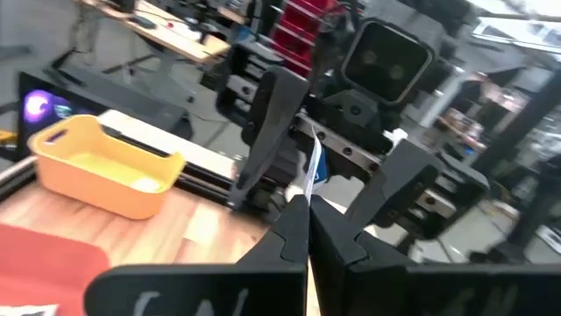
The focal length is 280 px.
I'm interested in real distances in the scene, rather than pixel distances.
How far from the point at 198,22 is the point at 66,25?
5.798 ft

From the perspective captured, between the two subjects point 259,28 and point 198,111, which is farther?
point 259,28

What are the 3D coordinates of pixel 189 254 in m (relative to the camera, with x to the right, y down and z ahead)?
(-0.153, 0.155, 0.464)

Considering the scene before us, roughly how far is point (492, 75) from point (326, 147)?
5.348 metres

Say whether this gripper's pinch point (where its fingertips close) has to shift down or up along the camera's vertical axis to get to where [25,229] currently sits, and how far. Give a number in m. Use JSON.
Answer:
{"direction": "down", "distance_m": 0.055}

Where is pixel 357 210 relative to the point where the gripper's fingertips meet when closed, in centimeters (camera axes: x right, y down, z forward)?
(2.5, 0.5, 2.6)

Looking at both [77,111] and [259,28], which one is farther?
[259,28]

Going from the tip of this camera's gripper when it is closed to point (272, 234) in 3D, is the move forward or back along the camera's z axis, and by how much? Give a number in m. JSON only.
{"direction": "back", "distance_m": 0.038}

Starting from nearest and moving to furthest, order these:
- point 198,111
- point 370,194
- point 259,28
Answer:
point 370,194 → point 198,111 → point 259,28

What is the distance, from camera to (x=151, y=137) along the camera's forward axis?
664 mm

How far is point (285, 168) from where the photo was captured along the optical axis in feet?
1.790

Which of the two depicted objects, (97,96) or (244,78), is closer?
(244,78)

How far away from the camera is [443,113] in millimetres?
4647

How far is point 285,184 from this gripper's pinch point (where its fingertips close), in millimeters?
464

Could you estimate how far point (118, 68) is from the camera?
259.2 cm

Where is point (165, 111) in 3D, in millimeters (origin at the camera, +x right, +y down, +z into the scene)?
(-473, -196, 1139)

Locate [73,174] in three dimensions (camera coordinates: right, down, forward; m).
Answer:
(-0.307, 0.020, 0.411)

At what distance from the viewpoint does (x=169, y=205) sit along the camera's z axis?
52.9 cm

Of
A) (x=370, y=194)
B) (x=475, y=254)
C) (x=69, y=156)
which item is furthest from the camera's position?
(x=475, y=254)

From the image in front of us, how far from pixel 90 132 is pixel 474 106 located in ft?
16.798

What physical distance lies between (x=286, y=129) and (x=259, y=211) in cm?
47.6

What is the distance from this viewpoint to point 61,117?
1075 millimetres

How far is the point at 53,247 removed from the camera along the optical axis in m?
0.315

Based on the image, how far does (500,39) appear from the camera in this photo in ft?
14.030

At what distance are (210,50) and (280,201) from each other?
59.09 inches

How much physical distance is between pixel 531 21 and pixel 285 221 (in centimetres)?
567.0

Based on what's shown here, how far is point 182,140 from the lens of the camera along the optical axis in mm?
717
